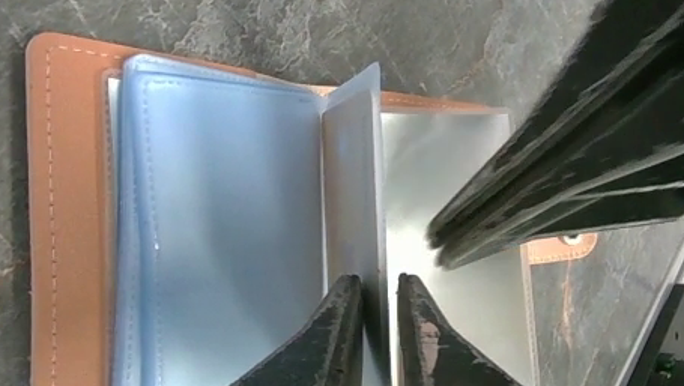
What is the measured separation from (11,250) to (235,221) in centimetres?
4.8

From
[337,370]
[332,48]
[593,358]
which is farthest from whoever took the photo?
[593,358]

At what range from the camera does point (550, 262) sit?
315 millimetres

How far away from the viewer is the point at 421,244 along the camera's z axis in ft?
0.699

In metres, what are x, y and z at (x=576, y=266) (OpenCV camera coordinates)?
(0.125, 0.039, 0.337)

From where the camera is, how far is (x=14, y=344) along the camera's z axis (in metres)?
0.137

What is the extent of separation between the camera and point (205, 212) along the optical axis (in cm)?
15.4

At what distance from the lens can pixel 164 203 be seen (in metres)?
0.147

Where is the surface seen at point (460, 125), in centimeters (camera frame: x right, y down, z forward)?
(4.4, -2.5, 23.9)

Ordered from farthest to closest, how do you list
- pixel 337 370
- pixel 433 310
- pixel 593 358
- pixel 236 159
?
pixel 593 358, pixel 236 159, pixel 433 310, pixel 337 370

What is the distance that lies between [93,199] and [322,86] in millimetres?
82

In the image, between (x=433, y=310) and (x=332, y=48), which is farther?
(x=332, y=48)

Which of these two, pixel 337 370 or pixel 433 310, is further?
pixel 433 310

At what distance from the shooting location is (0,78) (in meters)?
0.138

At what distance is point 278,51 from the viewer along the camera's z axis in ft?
0.631

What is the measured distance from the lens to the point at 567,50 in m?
0.339

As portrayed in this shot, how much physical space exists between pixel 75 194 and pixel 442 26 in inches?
6.40

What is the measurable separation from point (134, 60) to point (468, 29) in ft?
0.527

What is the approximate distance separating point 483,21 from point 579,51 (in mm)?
129

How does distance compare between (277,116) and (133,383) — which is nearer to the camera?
(133,383)

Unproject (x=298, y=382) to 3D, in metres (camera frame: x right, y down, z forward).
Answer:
(-0.006, 0.025, 0.085)

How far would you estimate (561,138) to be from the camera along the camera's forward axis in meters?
0.159

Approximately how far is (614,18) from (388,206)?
3.35 inches
